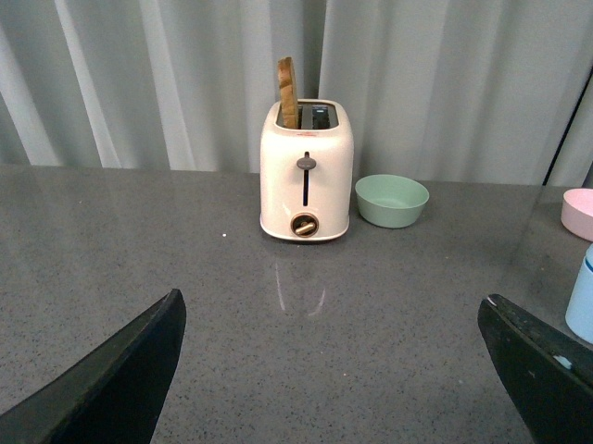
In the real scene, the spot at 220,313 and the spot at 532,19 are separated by 66.8 centimetres, point to point.
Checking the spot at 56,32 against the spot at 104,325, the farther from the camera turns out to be the spot at 56,32.
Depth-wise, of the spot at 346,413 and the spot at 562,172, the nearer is the spot at 346,413.
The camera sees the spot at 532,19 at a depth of 59.9 centimetres.
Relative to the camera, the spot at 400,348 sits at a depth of 39.3 centimetres.
